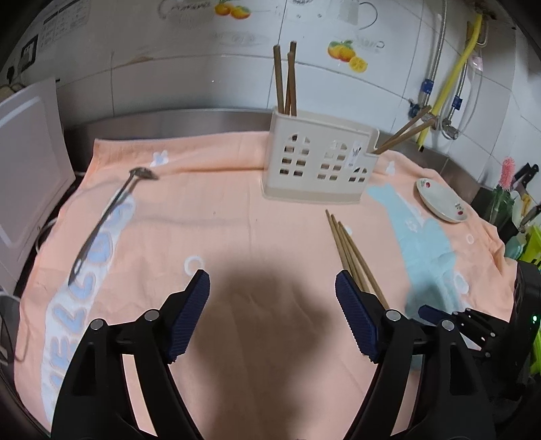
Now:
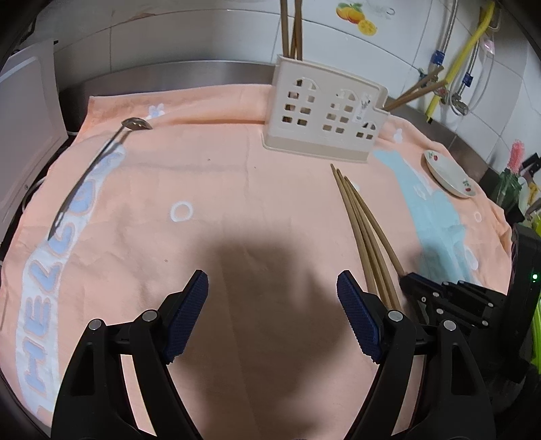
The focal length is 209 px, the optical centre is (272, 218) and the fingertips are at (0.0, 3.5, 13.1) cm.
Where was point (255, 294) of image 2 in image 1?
[261, 335]
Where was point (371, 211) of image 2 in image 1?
[362, 255]
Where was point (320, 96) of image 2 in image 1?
[313, 149]
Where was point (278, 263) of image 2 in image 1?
[280, 309]
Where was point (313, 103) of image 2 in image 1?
[308, 155]
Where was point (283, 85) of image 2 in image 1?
[279, 140]
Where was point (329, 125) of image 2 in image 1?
[323, 174]
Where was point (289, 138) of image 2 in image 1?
[286, 188]
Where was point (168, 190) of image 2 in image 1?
[180, 244]
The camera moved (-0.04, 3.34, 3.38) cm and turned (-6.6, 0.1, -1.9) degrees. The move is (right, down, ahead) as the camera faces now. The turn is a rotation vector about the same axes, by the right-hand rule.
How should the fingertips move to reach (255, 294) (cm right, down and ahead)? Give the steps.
Same point in image 1: (261, 335)
Lens distortion: too large to triangulate
Depth ≈ 16.2 cm
Right of the camera ≈ -1.4 cm
Down from the camera ≈ 6.2 cm
Offset = (right, down, depth) − fingertips = (-1.4, 6.2, 16.2) − (0.0, 3.5, 13.1) = (-1.4, 2.7, 3.1) cm
Between the fingers? no
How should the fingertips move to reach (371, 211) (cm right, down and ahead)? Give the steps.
Same point in image 1: (362, 255)
Lens distortion: too large to triangulate
Depth ≈ 26.0 cm
Right of the camera ≈ 13.5 cm
Down from the camera ≈ -1.0 cm
Offset = (right, down, depth) − fingertips = (13.5, -1.0, 26.0) − (0.0, 3.5, 13.1) = (13.5, -4.5, 12.9) cm
Between the fingers? no
